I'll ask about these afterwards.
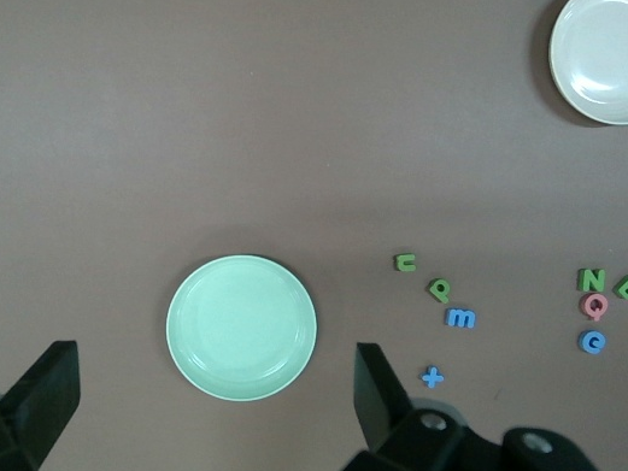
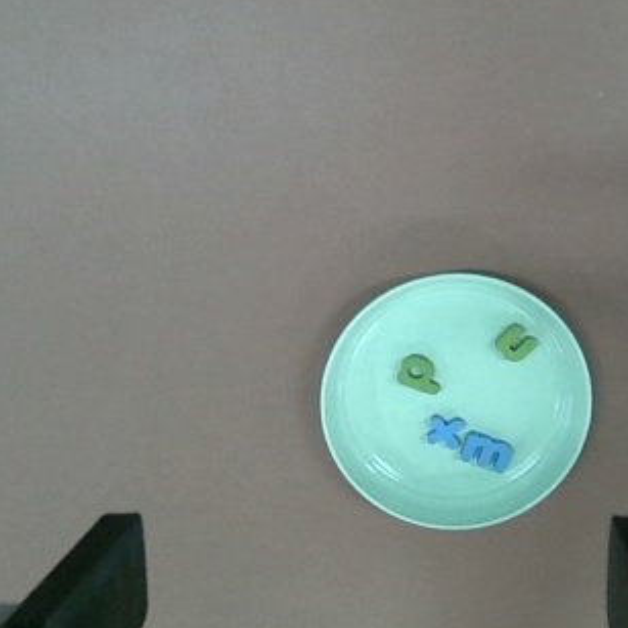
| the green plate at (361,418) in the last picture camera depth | 606 millimeters. |
